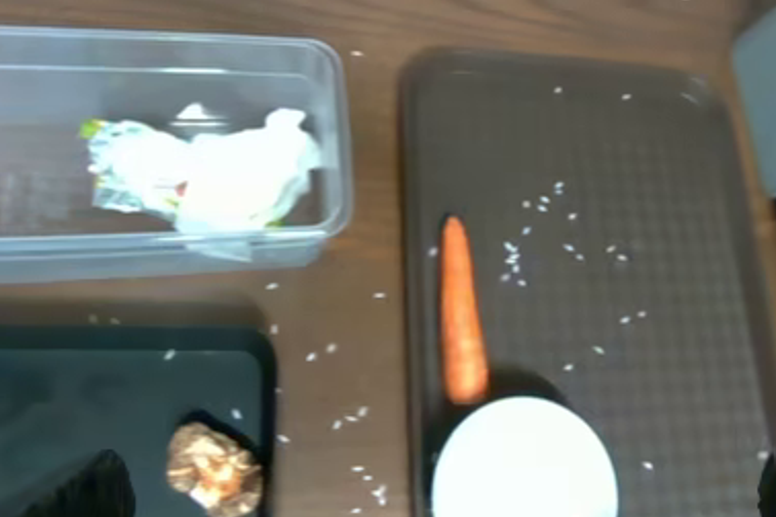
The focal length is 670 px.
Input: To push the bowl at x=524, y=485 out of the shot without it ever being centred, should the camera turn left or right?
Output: Left.
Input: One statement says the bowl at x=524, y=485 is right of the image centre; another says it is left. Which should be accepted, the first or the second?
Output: The first.
